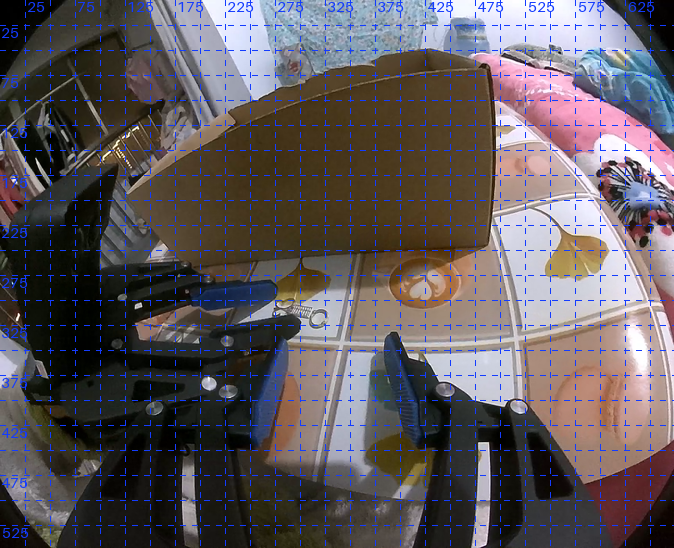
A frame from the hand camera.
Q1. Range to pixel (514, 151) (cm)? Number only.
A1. 18.4

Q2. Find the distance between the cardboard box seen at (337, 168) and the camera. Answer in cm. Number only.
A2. 12.9

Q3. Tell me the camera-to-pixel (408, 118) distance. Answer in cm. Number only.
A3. 9.7

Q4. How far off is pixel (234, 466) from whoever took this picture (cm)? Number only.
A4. 5.1

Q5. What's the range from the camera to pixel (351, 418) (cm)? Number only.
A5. 11.6

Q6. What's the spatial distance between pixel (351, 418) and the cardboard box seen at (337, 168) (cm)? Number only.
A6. 12.9

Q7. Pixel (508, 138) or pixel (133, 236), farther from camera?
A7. pixel (133, 236)

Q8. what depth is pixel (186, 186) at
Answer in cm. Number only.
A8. 15.6

